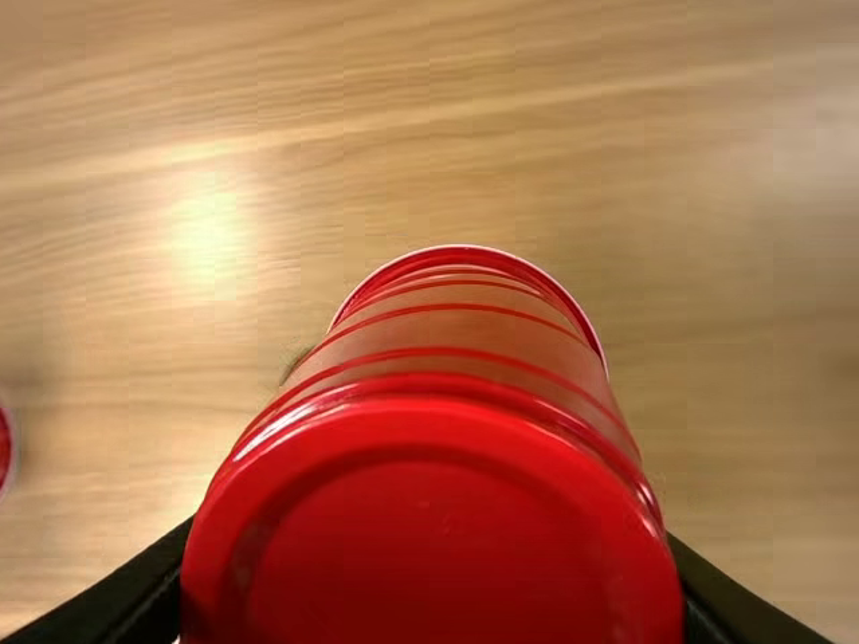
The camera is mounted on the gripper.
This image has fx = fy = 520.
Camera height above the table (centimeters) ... 29.7
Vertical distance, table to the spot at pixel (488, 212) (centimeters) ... 0.0
